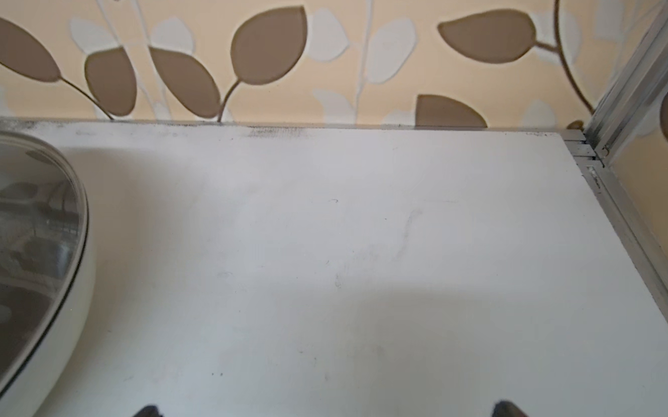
In camera coordinates, pixel x=419, y=121 has a depth of 47.6 cm.
Seen from the camera, pixel x=121, y=310 lies at a depth of 27.6 cm.
Pixel x=4, y=71 is at a depth of 41.2 cm.
The distance between the lens and pixel x=461, y=86 is 44.4 cm.
Comparing pixel x=577, y=13 with pixel x=517, y=332, the object at greater depth is pixel x=577, y=13.
